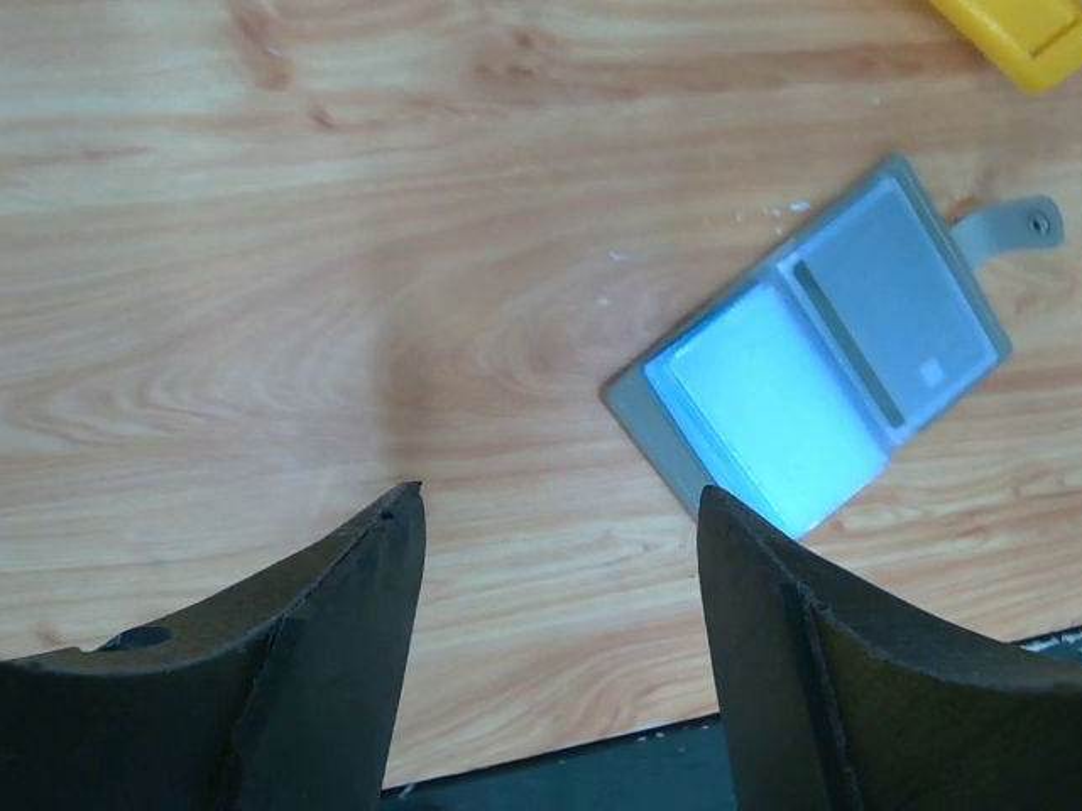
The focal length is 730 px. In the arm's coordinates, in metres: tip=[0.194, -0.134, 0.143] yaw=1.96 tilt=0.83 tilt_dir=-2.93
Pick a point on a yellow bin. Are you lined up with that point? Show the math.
Yellow bin: pixel (1038, 34)
Spot straight below the gripper: (493, 429)
Error right in the image ≈ 0.196 m
Error up in the image ≈ 0.150 m
Image right, in the arm's axes = (cos(yaw), sin(yaw)) = (cos(1.96), sin(1.96)) = (-0.379, 0.925)
Image up, in the arm's axes = (-sin(yaw), cos(yaw)) = (-0.925, -0.379)
Move = error right × image right + error up × image up = 0.196 × (-0.379, 0.925) + 0.150 × (-0.925, -0.379) = (-0.213, 0.124) m
New position = tip + move = (0.194, -0.134) + (-0.213, 0.124) = (-0.019, -0.010) m
Length of the move = √((-0.213)² + 0.124²) = 0.246 m
Lined up (within 0.02 m)? 0.246 ≥ 0.02, so no
